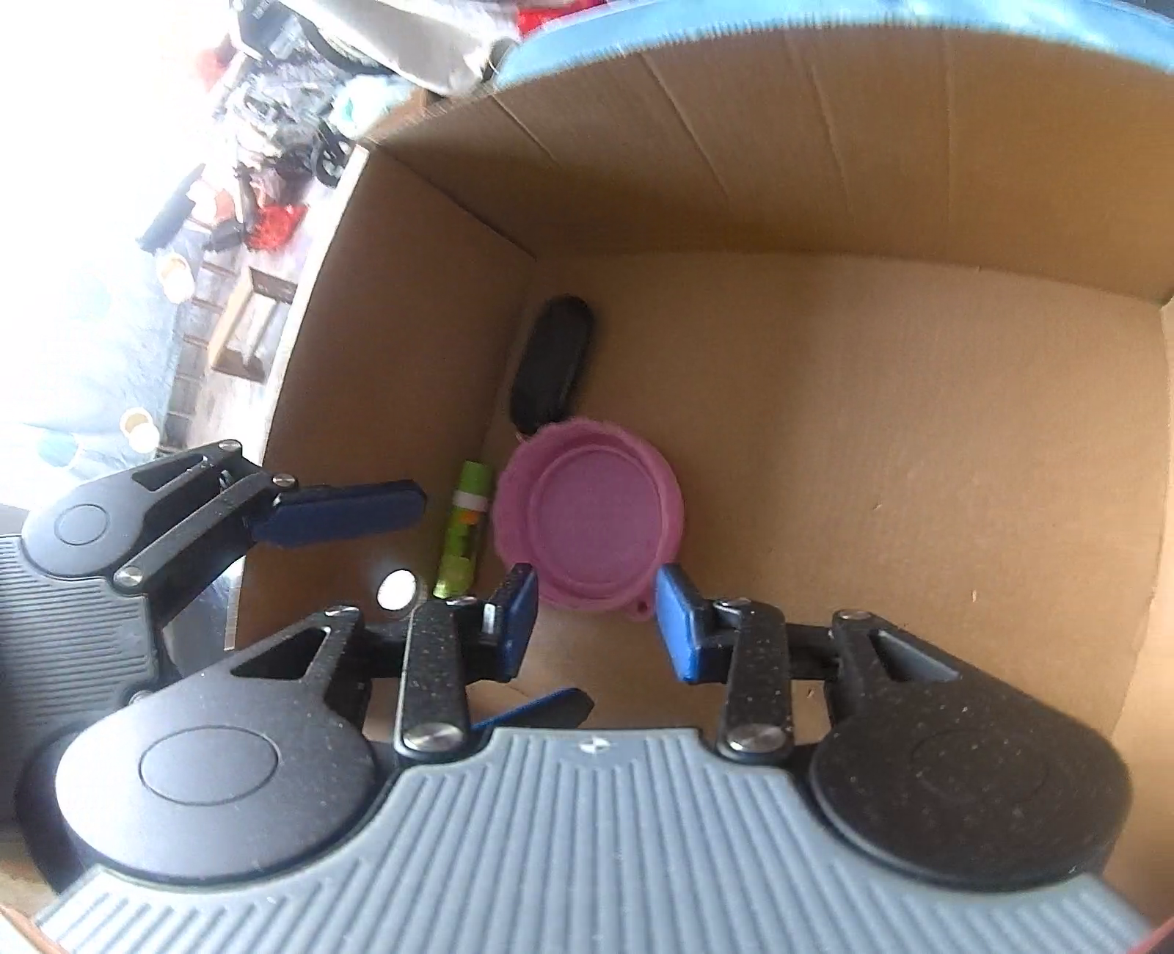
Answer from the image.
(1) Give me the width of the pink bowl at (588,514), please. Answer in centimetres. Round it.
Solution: ~8 cm
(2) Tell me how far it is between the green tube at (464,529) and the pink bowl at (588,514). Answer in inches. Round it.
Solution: ~3 in
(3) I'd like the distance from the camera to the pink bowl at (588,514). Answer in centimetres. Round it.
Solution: ~23 cm
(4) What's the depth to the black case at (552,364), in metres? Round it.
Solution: ~0.26 m
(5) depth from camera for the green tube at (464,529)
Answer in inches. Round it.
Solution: ~10 in
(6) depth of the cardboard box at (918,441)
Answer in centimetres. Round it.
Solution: ~18 cm
